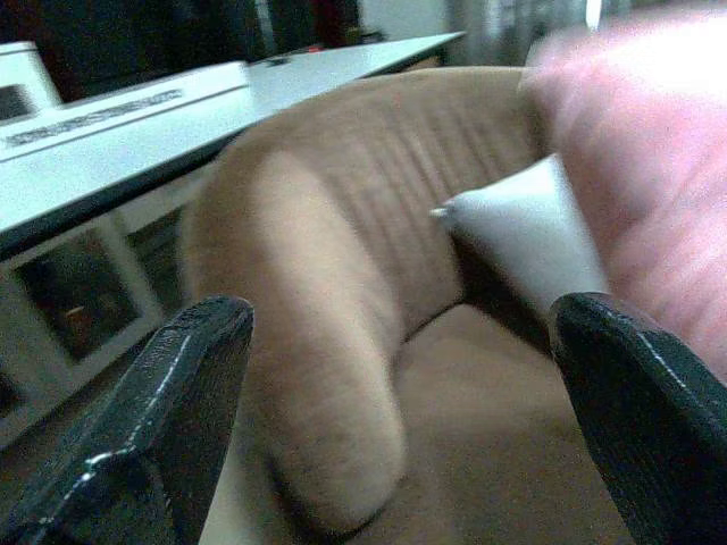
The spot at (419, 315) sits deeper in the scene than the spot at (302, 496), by 12.3 in.
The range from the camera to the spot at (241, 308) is 3.6 in.
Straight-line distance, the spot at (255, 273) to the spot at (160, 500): 16.3 in.
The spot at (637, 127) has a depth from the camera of 9.6 in.
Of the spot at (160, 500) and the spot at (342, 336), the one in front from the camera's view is the spot at (160, 500).
